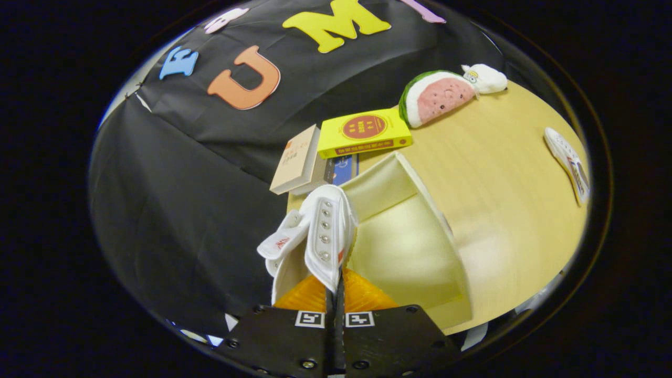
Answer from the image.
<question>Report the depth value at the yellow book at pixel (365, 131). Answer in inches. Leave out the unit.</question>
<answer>18.1</answer>
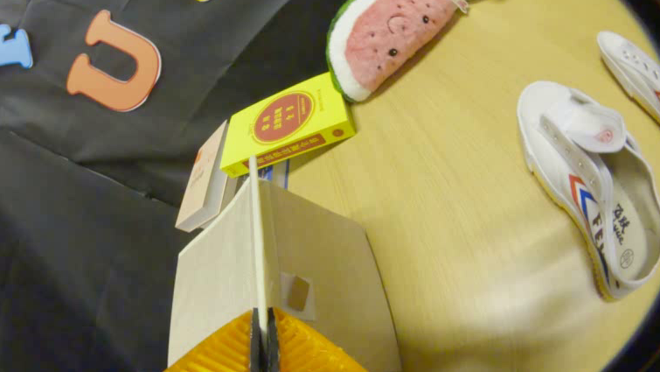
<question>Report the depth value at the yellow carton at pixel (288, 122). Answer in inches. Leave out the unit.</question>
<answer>19.9</answer>
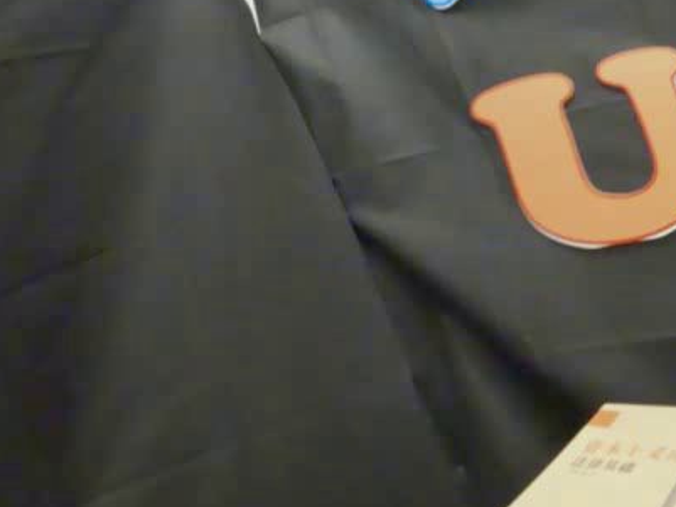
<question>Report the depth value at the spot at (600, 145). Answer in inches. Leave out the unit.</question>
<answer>27.5</answer>
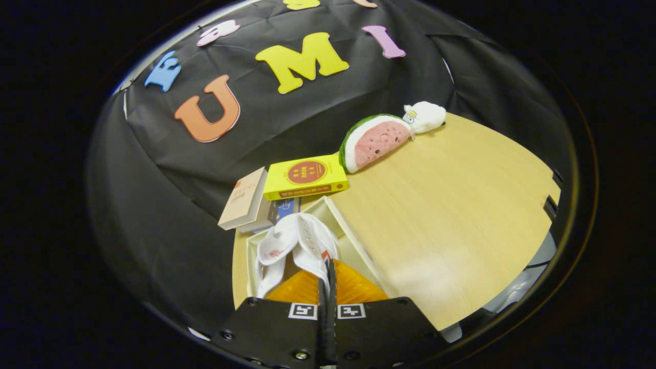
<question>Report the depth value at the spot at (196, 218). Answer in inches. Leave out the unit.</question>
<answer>25.2</answer>
